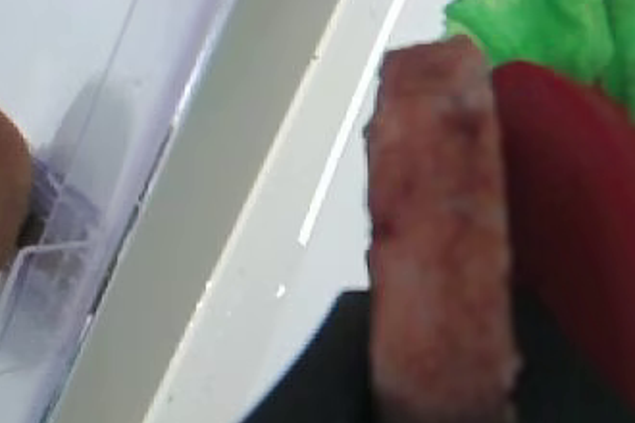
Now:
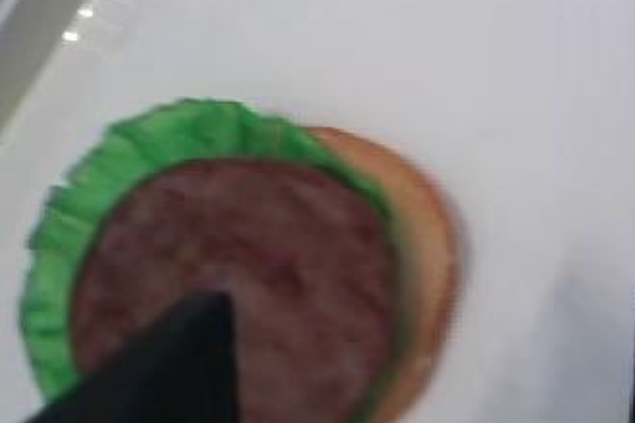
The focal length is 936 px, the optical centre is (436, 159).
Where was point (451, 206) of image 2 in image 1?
out of view
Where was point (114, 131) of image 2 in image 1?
[452, 12]
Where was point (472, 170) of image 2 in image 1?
out of view
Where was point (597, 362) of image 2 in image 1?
out of view
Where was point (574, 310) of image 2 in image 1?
out of view
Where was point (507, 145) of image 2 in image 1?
out of view
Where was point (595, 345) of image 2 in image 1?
out of view
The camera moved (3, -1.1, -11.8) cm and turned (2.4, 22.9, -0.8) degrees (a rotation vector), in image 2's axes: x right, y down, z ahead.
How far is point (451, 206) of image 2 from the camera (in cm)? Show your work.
In image 1: out of view, so can't triangulate
Depth ≈ 28.4 cm
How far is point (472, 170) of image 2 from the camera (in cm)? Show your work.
In image 1: out of view, so can't triangulate
Depth ≈ 28.4 cm
